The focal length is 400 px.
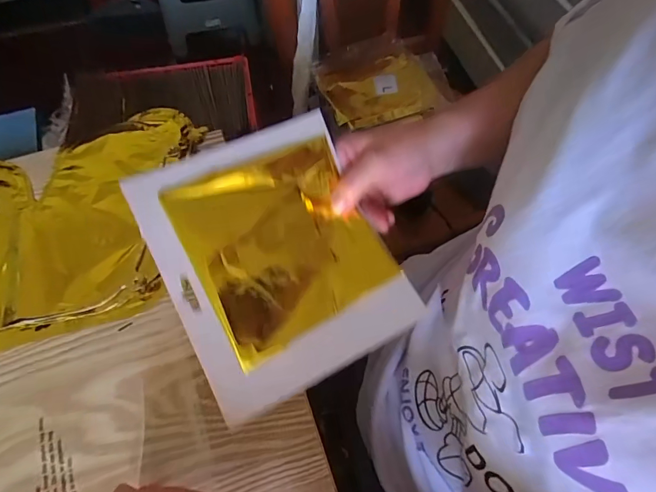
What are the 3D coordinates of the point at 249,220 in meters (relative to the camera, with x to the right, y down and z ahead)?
(-0.060, -0.020, 0.311)

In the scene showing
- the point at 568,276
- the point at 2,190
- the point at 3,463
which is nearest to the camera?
the point at 568,276

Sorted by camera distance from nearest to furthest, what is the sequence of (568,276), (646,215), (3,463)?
1. (646,215)
2. (568,276)
3. (3,463)

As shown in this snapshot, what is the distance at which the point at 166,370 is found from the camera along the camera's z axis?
0.335 metres

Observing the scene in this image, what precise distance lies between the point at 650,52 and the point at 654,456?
187 mm

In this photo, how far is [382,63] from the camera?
898 mm

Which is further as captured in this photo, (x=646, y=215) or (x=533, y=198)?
(x=533, y=198)

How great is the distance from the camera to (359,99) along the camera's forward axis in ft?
2.766

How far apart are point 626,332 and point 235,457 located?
0.268 m

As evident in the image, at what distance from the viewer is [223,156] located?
1.044 feet

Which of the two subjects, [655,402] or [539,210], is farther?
[539,210]

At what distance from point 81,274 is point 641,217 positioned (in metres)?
0.425

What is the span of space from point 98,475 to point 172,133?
0.332m

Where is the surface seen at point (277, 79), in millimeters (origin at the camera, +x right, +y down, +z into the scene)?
(-198, -661, 1597)

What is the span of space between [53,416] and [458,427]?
1.065 ft

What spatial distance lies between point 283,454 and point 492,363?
0.554ft

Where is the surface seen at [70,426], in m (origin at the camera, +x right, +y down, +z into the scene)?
(-0.203, 0.142, 0.318)

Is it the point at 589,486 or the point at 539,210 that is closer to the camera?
the point at 589,486

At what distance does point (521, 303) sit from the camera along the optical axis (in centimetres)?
22.6

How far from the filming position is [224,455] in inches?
12.00

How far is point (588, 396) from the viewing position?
18.7 centimetres

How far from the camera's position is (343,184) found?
328 millimetres

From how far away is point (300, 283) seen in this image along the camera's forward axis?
0.314m
